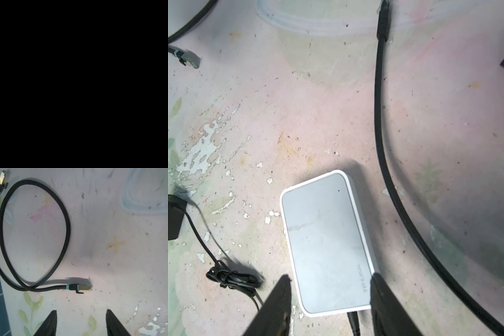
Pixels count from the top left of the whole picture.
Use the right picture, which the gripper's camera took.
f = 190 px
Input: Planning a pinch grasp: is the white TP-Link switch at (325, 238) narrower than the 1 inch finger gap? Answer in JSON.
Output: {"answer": false}
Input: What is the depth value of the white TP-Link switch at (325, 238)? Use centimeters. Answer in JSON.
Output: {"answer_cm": 16.0}
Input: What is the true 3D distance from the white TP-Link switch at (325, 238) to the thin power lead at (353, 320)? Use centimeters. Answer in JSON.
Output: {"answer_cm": 6.4}
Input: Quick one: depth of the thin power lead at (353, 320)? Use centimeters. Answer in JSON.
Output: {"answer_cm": 15.3}
